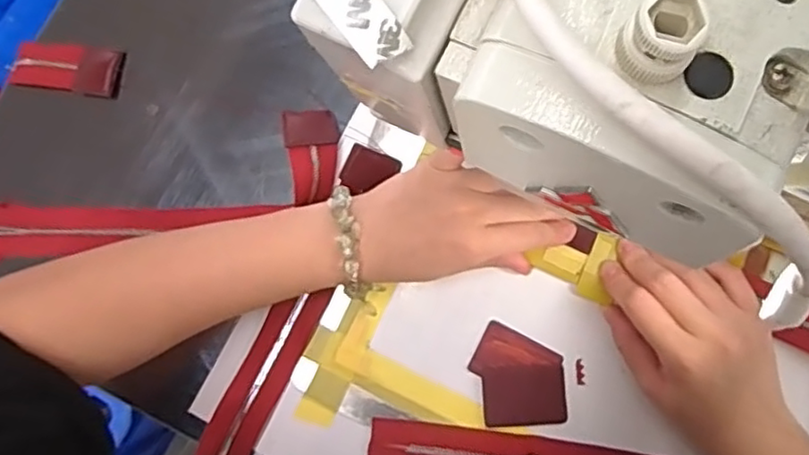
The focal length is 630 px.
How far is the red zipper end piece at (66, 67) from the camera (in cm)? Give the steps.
Endpoints: (14, 61), (121, 76)
Actual size ~ 7.6 cm
Apparent size = sqrt((121 - 14)**2 + (76 - 61)**2) = 108 px
Depth = focal length * actual size / apparent size = 630 * 7.6 / 108 = 44.3 cm
